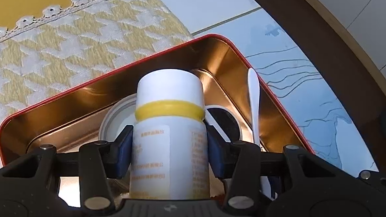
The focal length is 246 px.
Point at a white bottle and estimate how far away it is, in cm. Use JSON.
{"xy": [170, 132], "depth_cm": 11.8}
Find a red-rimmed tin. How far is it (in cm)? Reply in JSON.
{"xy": [106, 77], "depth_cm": 15.6}
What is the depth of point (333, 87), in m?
1.24
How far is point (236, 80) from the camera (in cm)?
19.9
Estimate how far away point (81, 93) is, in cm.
15.4
